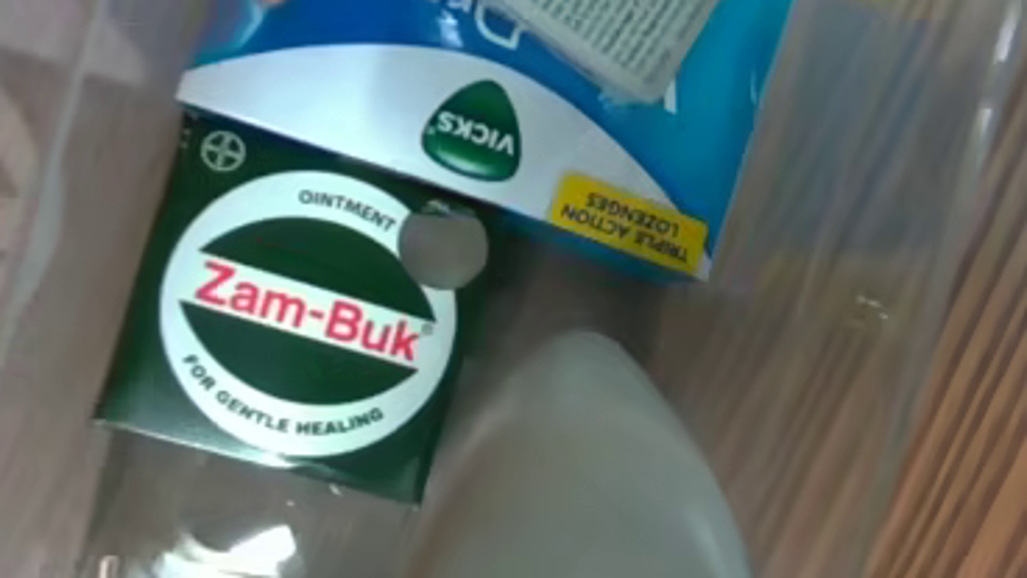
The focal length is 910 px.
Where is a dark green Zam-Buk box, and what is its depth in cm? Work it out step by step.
Pixel: (291, 344)
Endpoints: (144, 264), (460, 357)
Size in the image = sqrt((460 - 144)^2 + (357 - 264)^2) = 329 px
Physical size: about 6.2 cm
Depth = focal length * physical size / size in the image = 910 * 6.2 / 329 = 17.1 cm
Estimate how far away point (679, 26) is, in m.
0.158
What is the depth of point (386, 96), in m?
0.173
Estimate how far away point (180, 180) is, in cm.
17.0
